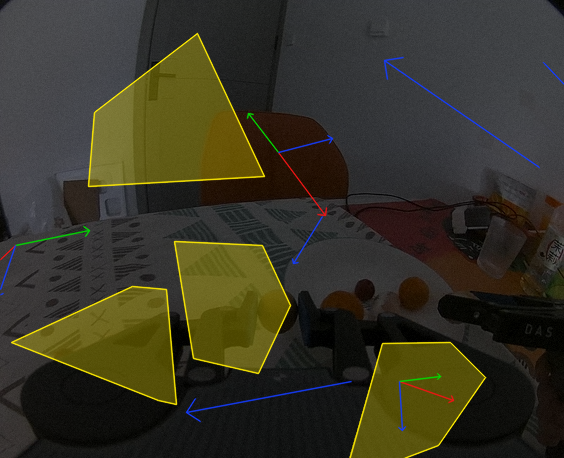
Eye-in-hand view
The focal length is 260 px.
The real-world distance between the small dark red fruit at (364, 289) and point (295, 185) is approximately 56.4 cm.
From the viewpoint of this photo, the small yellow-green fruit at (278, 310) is 12.6 cm away.
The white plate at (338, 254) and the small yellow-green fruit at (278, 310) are 21.0 cm apart.
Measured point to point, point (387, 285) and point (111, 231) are 39.9 cm apart.
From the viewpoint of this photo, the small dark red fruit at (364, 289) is 28.1 cm away.
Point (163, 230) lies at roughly 36.3 cm from the camera.
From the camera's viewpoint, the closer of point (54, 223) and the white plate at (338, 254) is the white plate at (338, 254).
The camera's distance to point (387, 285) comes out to 30.7 cm.
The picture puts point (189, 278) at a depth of 28.3 cm.
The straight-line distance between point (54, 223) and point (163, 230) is 121.0 cm.
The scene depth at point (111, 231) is 34.0 cm.
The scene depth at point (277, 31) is 134.4 cm.
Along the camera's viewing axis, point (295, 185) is 80.0 cm out.
